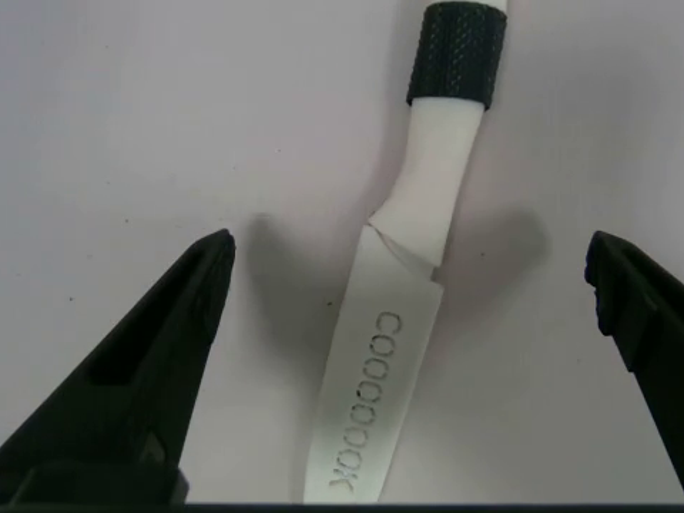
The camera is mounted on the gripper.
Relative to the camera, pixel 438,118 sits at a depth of 4.6in.
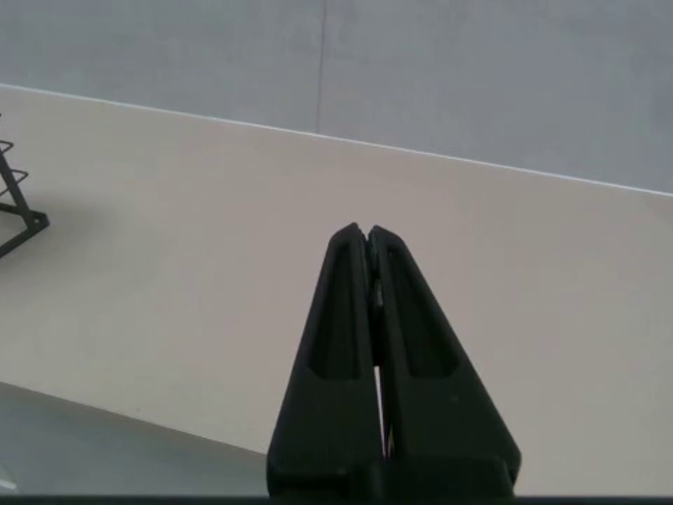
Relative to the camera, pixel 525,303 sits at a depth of 18.1in.
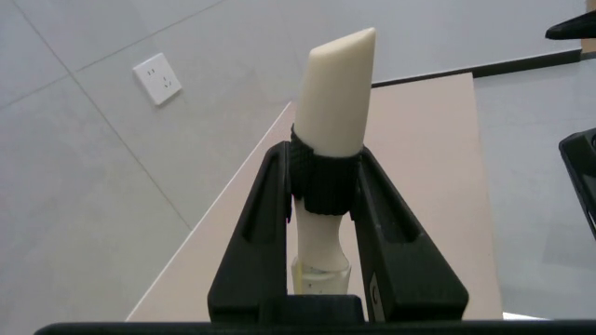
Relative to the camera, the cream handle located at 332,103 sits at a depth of 3.5in.
